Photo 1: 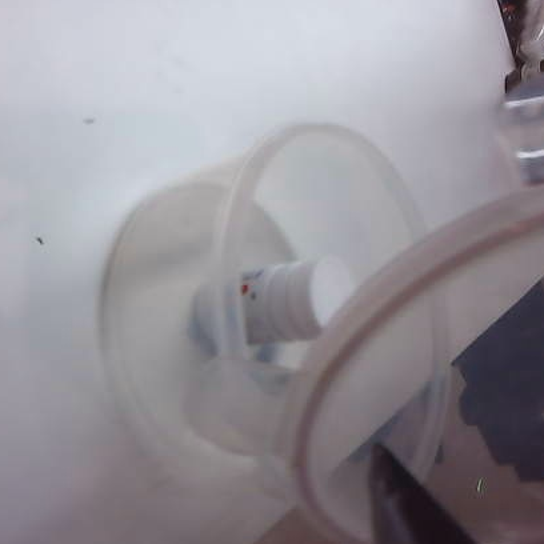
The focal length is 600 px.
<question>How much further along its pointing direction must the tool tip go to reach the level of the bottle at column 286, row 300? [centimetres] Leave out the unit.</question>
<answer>14</answer>
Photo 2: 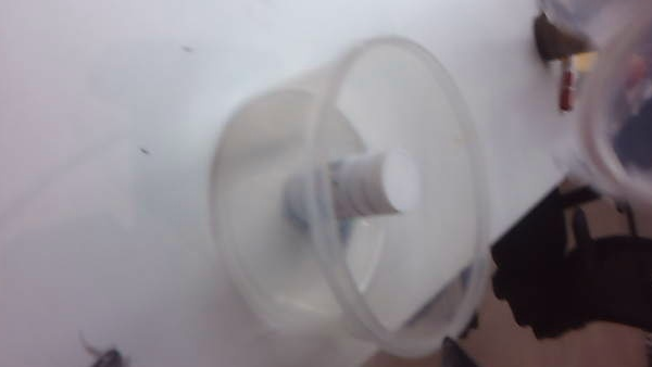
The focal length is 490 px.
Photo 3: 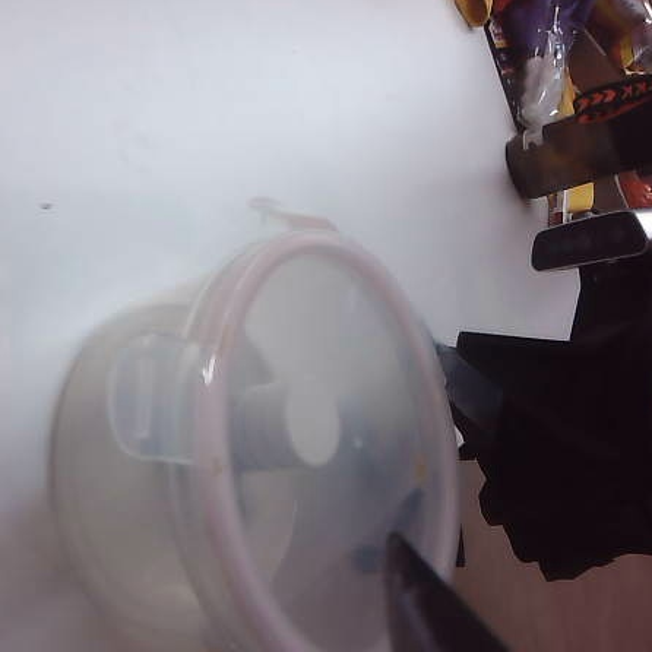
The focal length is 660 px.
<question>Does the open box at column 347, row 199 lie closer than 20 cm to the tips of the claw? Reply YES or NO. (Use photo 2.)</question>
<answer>YES</answer>
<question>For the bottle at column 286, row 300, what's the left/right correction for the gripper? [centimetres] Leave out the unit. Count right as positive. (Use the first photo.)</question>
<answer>3</answer>
